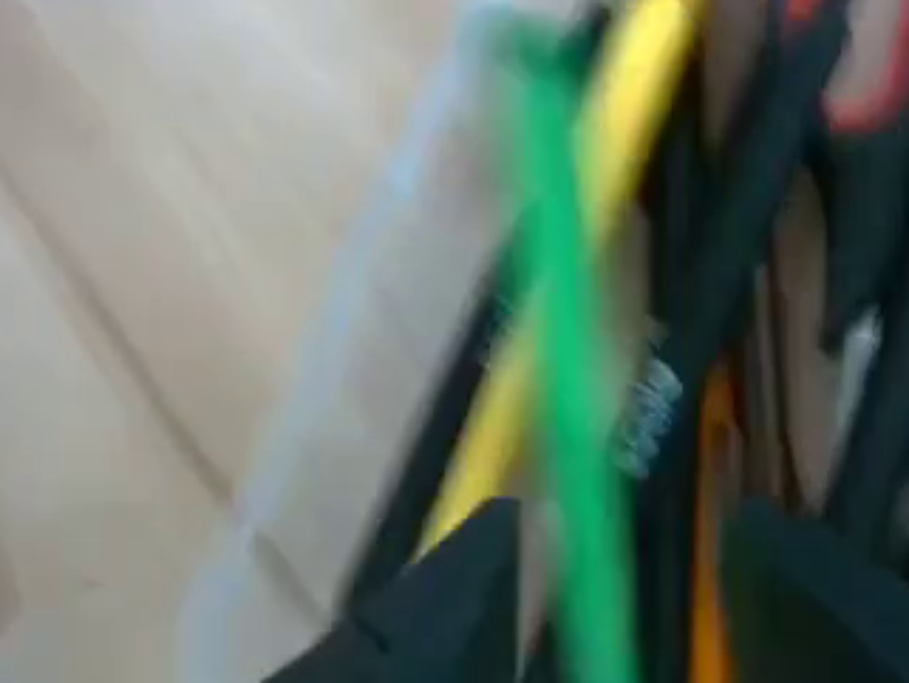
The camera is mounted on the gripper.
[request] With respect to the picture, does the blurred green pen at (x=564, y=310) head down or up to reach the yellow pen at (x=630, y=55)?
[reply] up
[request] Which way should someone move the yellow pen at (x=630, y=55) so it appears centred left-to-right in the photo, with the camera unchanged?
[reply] left
